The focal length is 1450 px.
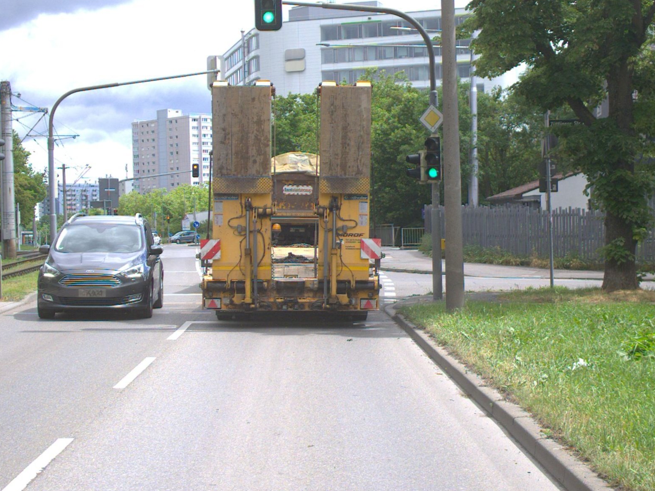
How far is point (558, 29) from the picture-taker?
25.2m

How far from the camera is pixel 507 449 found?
10005 mm

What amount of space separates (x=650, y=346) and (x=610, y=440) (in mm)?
4962

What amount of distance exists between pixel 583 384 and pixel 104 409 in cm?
387

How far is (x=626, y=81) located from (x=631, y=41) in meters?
1.07

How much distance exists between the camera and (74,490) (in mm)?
8282

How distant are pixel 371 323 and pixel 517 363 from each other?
26.9ft

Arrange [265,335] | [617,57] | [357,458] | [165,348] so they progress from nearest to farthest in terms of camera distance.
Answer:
[357,458] → [165,348] → [265,335] → [617,57]

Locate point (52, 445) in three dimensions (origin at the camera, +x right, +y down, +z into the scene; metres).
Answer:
(-1.90, 1.38, 9.97)

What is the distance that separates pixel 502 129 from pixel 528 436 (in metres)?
64.2

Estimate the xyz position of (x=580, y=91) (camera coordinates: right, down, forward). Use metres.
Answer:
(4.34, -2.63, 24.85)

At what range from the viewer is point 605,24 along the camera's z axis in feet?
86.4

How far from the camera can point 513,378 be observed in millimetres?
12530

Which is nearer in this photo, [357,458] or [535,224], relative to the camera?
[357,458]

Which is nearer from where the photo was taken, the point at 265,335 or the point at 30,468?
the point at 30,468

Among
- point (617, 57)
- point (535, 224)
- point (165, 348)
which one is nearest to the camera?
point (165, 348)

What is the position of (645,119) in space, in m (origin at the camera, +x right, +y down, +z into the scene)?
(5.54, -2.18, 25.25)

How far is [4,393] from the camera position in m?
13.0

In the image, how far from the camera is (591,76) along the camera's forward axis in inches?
994

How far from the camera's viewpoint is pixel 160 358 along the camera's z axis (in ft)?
53.2

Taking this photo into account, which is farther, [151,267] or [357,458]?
[151,267]

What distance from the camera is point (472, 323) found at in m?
17.8

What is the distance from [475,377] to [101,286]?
10426mm
